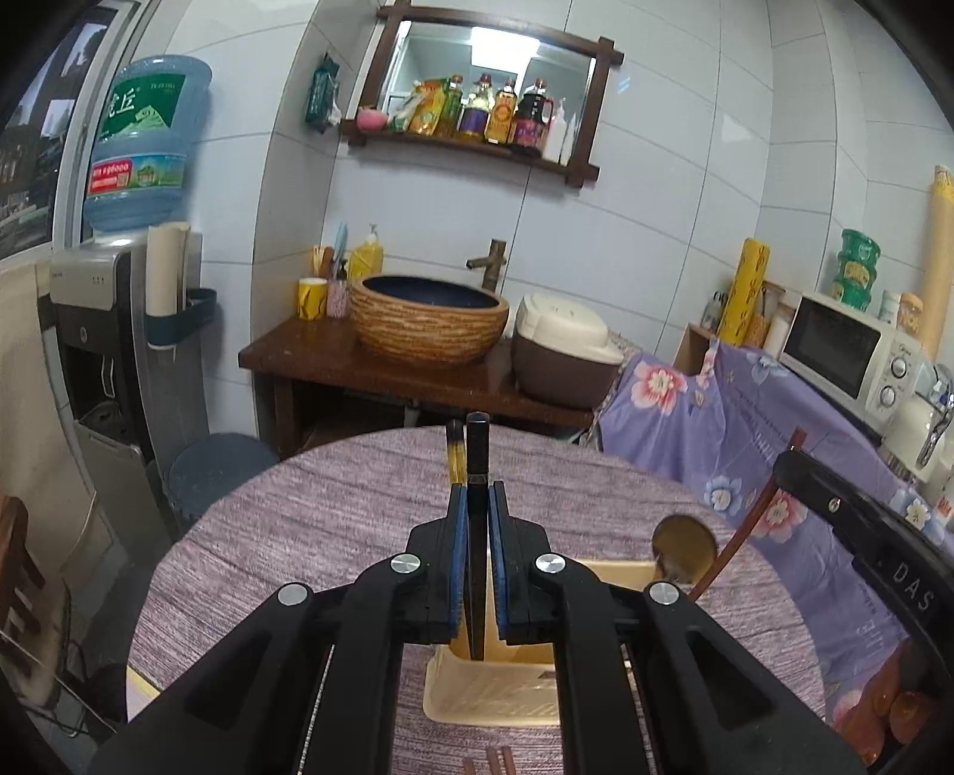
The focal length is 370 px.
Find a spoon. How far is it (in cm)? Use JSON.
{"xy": [684, 546], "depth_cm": 17.1}
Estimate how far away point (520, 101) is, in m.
0.756
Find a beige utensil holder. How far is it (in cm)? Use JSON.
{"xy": [495, 692], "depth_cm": 15.1}
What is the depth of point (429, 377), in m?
0.740
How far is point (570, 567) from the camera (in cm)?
7.4
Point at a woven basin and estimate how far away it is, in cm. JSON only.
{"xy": [428, 319], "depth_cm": 69.1}
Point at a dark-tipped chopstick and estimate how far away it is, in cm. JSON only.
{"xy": [455, 448], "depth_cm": 17.1}
